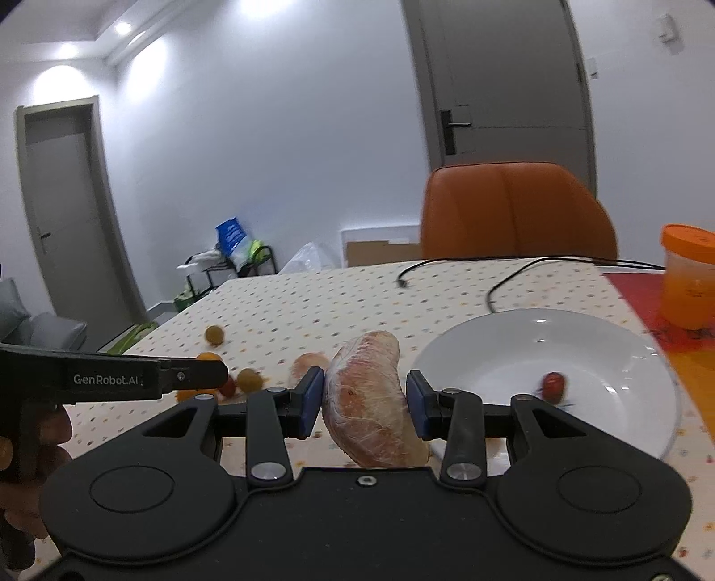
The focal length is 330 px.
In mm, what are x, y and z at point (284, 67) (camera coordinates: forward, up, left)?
(1531, 1294, 466)

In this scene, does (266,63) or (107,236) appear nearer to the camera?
(266,63)

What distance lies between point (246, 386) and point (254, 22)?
2.15m

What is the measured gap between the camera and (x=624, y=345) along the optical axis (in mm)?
223

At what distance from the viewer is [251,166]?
1838 millimetres

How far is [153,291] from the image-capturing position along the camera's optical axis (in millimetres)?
2484

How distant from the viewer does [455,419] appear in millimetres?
79

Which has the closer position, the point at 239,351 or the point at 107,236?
the point at 239,351

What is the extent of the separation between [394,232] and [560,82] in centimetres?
122.7

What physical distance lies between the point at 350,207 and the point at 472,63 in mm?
1030

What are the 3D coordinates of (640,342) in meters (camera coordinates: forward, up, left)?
(0.210, -0.039, -0.230)

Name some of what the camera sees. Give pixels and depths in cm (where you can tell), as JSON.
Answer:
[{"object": "white plate", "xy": [501, 344], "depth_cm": 28.4}, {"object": "black cable", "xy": [505, 277]}, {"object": "orange-lidded container", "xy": [688, 277]}, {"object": "pale pink pomelo segment", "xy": [369, 400], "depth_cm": 11.3}]

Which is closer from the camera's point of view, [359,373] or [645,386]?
[359,373]

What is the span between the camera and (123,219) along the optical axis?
7.152 ft

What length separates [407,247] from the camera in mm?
1735

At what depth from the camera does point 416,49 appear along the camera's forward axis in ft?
4.40

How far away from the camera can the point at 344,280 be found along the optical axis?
0.56m

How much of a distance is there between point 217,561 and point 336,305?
436 millimetres
